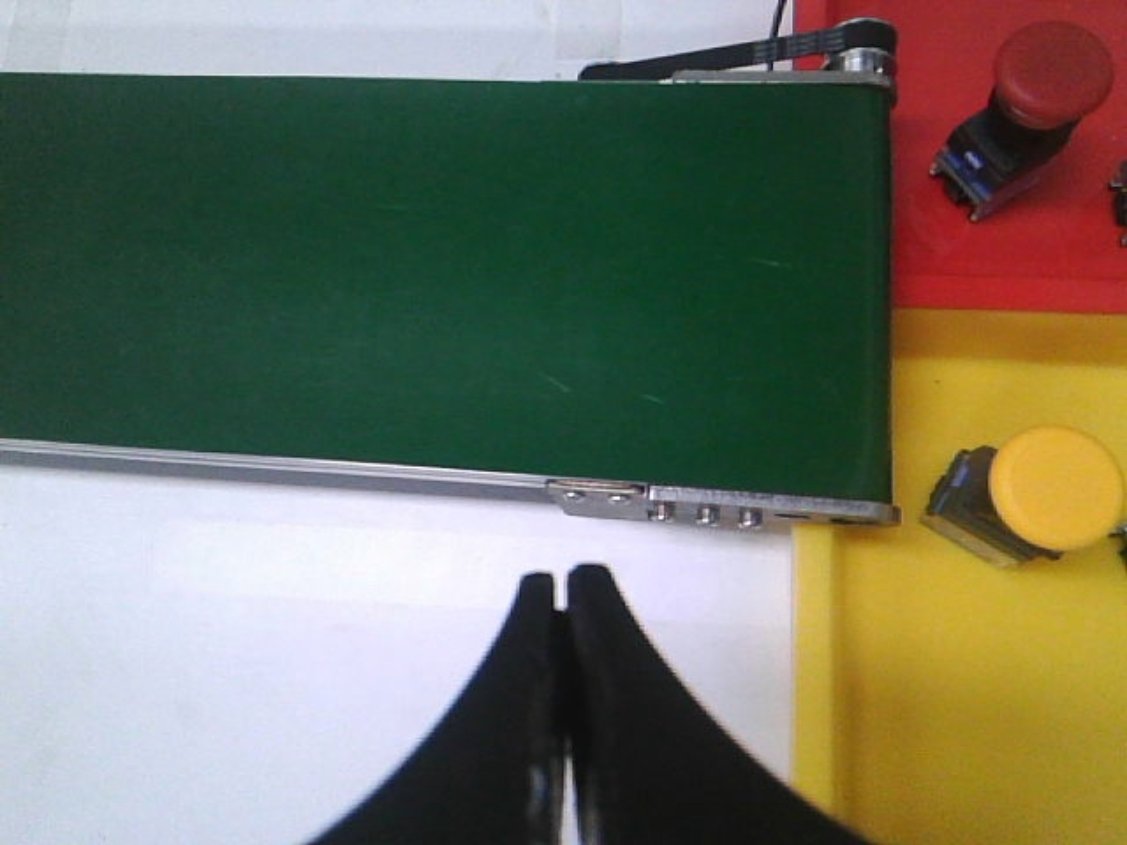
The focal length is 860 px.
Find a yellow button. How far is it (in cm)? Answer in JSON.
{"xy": [1053, 476], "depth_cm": 26.3}
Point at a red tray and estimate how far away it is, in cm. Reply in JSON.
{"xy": [1046, 254], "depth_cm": 35.6}
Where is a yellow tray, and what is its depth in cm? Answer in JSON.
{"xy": [960, 687], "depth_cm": 31.9}
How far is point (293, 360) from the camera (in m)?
0.307
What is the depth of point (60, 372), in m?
0.314
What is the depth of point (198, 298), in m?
0.317
